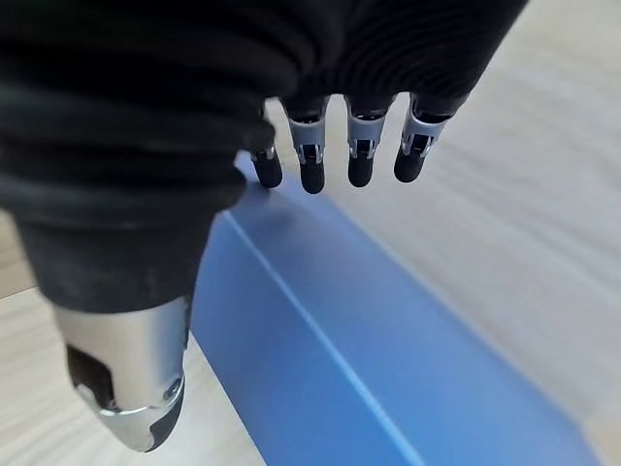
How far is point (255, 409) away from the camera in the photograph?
130 mm

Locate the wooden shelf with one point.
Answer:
(543, 223)

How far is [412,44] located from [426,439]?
102 mm

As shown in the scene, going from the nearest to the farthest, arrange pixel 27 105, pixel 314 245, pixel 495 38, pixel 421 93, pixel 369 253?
pixel 27 105, pixel 495 38, pixel 421 93, pixel 314 245, pixel 369 253

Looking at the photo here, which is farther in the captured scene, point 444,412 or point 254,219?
point 254,219

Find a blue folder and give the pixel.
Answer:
(369,370)

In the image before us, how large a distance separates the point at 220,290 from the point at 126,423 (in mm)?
59

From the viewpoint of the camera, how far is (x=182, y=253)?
0.198 ft

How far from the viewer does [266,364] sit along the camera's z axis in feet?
0.389

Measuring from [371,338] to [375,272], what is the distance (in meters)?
0.041

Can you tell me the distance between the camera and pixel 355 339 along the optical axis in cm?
10.7

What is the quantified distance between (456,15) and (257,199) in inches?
3.97

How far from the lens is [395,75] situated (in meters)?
0.075

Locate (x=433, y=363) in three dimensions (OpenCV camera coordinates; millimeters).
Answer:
(64, 53, 142)

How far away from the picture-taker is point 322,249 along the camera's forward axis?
0.438ft

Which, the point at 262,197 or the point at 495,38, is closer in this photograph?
the point at 495,38

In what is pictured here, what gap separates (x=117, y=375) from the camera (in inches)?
2.62

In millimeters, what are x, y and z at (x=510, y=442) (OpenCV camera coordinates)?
(80, 72, 113)

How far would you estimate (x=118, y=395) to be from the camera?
0.233 feet
